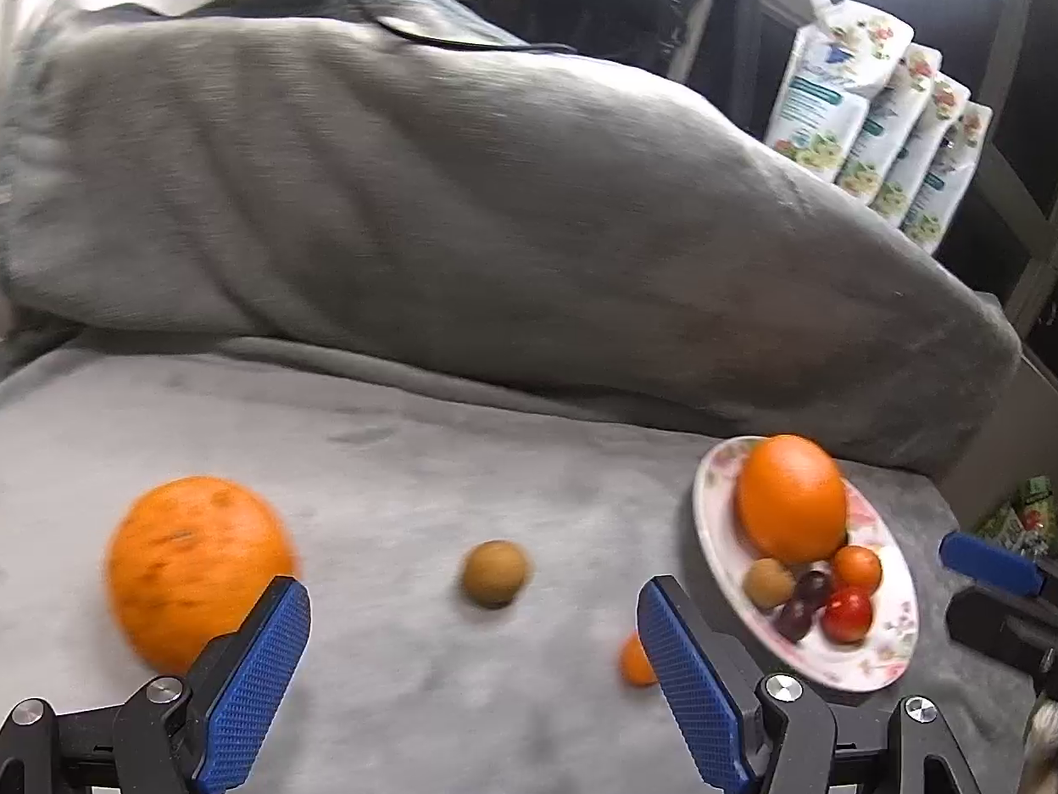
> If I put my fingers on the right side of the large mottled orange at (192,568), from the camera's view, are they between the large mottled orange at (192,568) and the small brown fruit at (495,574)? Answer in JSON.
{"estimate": "yes"}
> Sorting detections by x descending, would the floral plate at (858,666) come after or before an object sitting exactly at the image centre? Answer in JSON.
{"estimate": "before"}
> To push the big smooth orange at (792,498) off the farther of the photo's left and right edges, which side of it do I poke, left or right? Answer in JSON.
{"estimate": "right"}
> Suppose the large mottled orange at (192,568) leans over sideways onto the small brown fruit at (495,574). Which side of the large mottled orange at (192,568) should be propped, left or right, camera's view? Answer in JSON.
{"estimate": "right"}
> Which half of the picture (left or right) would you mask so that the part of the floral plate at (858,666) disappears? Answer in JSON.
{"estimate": "right"}
